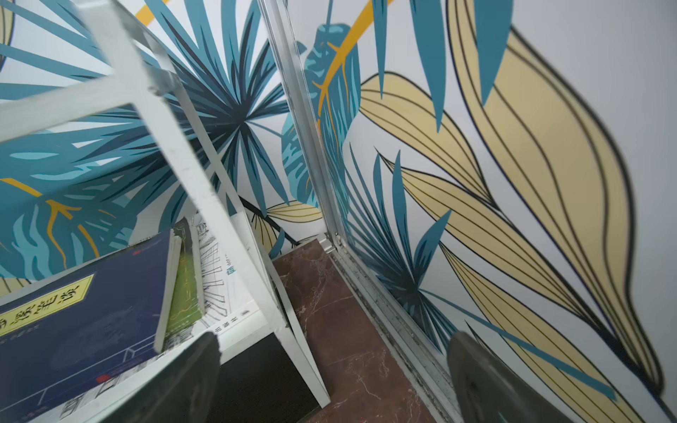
<question>Is pixel 104,354 further away from the camera than pixel 297,397?</question>
<answer>No.</answer>
<question>Compare the depth of pixel 336,29 and pixel 235,52. Which is farther?</question>
<answer>Pixel 235,52.</answer>
<question>What's the additional depth of pixel 296,287 compared with pixel 184,231? Roughly is fine. Spell it out.</question>
<answer>Eighteen centimetres.</answer>
<question>i need the depth for pixel 461,134
Roughly is fine. Spell it out.</question>
<answer>Seventeen centimetres.</answer>
<question>How far would I have to move to get from pixel 461,134 to pixel 297,397 in a straight line? Roughly is fine. Spell it out.</question>
<answer>Thirty-one centimetres.</answer>
<question>Distance between pixel 104,354 and pixel 336,29 please
Roughly is fine. Spell it out.</question>
<answer>Thirty-three centimetres.</answer>
